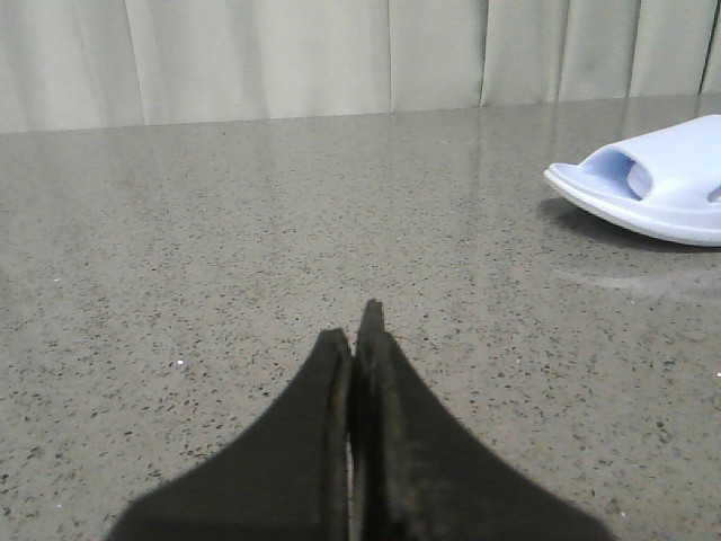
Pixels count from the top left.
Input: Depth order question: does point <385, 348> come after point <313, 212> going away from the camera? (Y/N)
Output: N
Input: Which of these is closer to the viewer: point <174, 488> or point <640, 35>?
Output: point <174, 488>
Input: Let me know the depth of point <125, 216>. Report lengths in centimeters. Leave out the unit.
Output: 43.5
